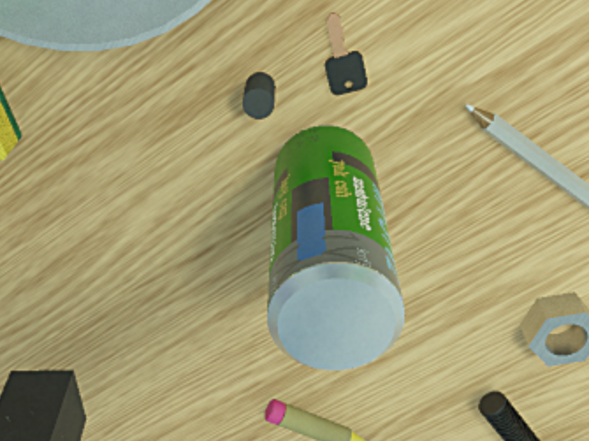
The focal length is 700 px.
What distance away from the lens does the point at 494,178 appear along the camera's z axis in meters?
0.382

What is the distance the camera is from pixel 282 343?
0.879 feet

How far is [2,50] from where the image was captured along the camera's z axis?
346 mm

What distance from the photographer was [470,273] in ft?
1.358

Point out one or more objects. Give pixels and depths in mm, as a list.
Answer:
- pencil (552, 169): 368 mm
- key (343, 62): 346 mm
- cap (259, 95): 333 mm
- nut (563, 341): 430 mm
- can (331, 253): 259 mm

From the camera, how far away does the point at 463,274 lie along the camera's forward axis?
415mm

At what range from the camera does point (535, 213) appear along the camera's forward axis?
39.3cm
